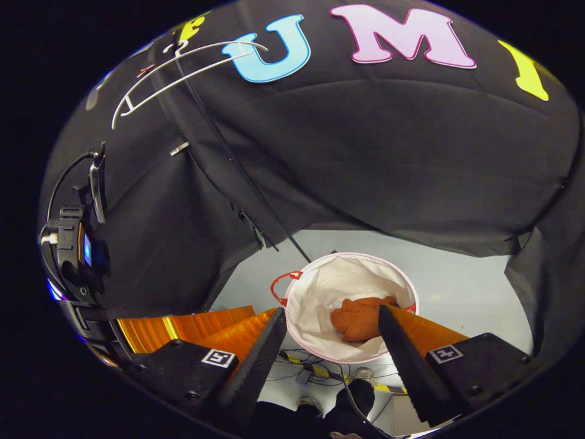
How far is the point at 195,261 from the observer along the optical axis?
3.580 feet

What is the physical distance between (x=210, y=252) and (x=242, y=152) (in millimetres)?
745

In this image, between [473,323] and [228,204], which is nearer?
[473,323]

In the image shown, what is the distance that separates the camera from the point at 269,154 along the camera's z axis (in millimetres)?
824

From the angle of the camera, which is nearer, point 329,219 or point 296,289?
point 296,289

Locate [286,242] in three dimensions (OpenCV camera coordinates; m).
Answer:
(-0.044, 0.183, 1.377)

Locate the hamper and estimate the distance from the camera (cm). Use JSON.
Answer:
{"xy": [333, 286], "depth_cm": 68.2}

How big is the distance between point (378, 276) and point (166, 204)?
1028 mm

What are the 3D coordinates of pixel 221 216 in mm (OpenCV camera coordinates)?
(-443, -25, 1153)

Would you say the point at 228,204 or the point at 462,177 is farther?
the point at 228,204

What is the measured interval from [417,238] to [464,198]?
36.0cm

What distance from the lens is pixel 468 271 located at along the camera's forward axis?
1.996ft

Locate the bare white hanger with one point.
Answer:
(181,73)

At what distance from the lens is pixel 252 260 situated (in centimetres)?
145.9

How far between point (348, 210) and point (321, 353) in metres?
0.72

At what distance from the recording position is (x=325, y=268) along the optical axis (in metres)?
0.60

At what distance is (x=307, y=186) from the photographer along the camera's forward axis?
890 mm

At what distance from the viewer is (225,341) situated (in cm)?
8.8

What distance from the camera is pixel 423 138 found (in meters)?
0.45
